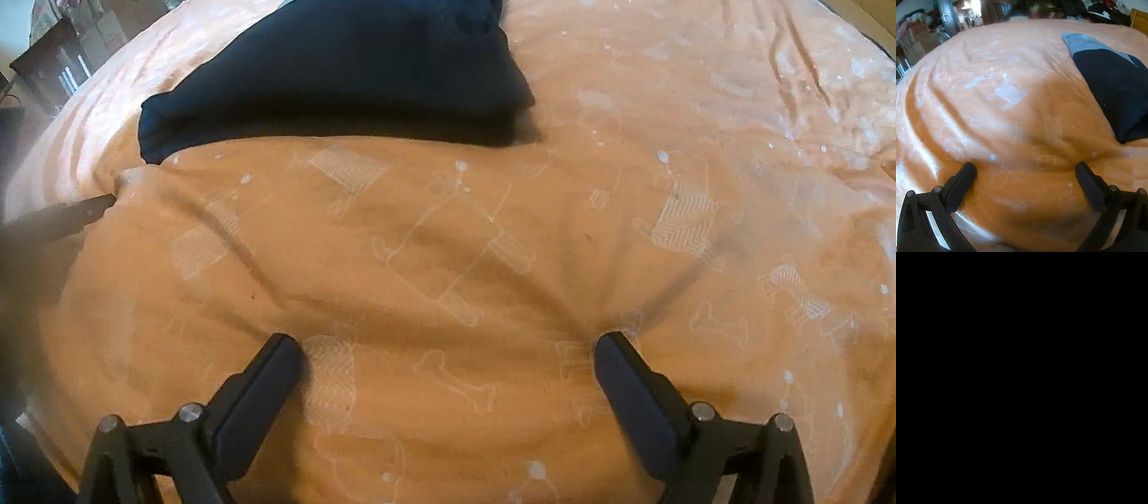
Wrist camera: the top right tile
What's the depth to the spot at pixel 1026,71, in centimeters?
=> 19.3
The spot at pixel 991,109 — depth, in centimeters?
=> 14.9
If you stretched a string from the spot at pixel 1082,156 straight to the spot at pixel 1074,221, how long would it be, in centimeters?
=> 7.0
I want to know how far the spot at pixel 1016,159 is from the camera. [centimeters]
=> 11.5
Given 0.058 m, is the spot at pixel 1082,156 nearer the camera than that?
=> Nope.
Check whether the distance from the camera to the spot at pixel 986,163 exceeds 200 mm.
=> Nope.
